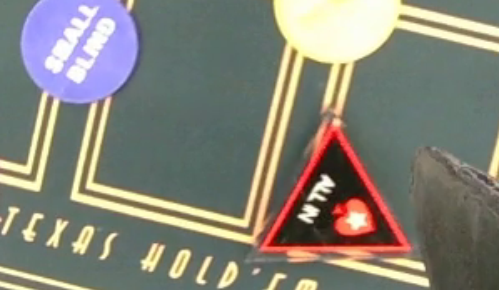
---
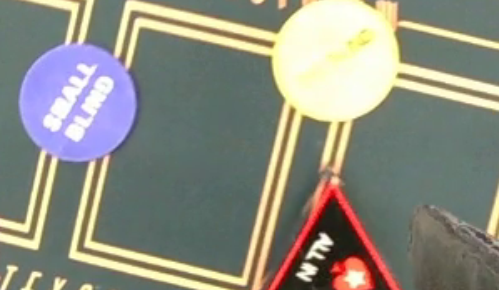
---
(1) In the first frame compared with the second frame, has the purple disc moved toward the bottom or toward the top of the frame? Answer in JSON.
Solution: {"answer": "toward the top"}
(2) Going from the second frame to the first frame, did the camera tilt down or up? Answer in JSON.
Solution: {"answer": "down"}
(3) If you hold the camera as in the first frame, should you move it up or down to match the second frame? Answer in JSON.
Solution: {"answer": "up"}
